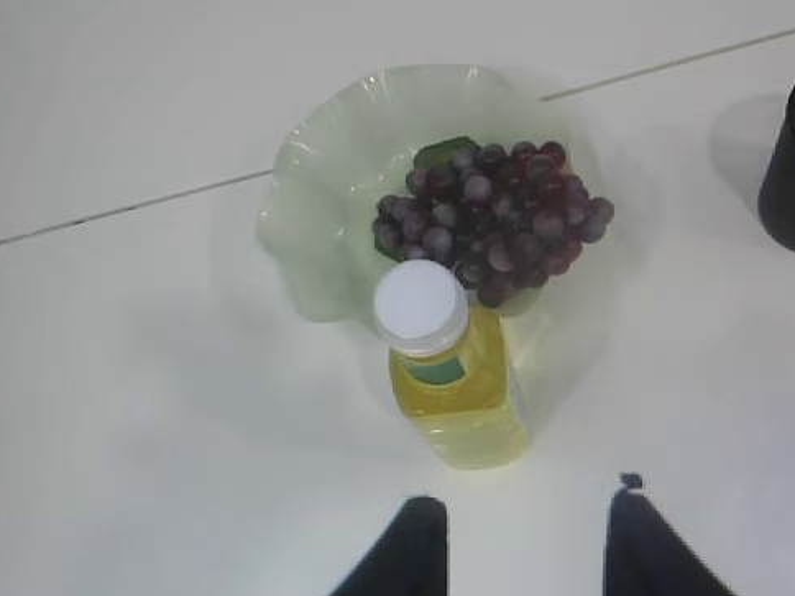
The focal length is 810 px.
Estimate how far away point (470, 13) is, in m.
0.668
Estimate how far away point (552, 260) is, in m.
0.486
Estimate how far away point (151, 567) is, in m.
0.532
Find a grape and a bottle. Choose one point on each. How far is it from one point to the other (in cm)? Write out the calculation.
Grape: at (478, 192), depth ≈ 51.3 cm
Bottle: at (452, 375), depth ≈ 38.9 cm
Difference across the image ≈ 11.1 cm
Depth difference = 51.3 − 38.9 = 12.4 cm
Total distance = √(difference across the image² + depth difference²) = √(11.1² + 12.4²) = 16.6 cm
